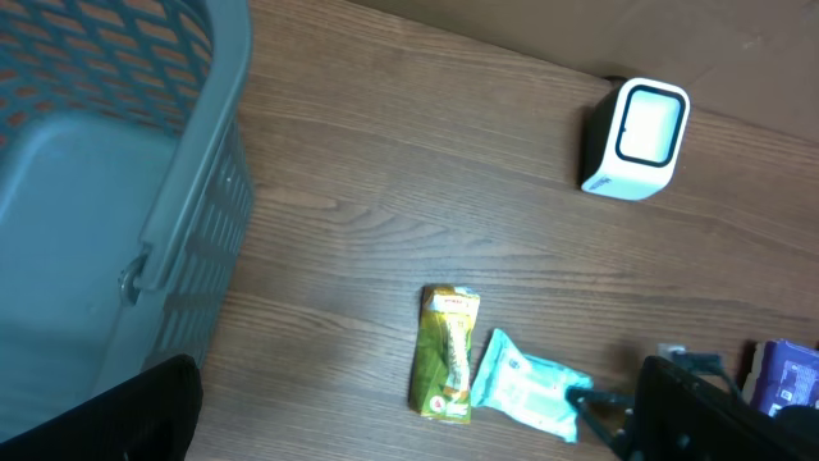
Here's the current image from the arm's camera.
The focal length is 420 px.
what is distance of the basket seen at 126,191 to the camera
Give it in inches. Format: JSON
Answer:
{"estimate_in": 16.8}
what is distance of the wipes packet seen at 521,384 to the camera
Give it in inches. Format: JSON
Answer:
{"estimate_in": 17.7}
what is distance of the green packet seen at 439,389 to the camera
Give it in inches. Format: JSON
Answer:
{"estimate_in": 16.3}
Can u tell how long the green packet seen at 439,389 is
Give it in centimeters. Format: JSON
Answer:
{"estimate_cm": 13.2}
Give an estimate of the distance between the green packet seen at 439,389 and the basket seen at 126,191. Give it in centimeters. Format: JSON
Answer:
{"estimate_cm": 38.1}
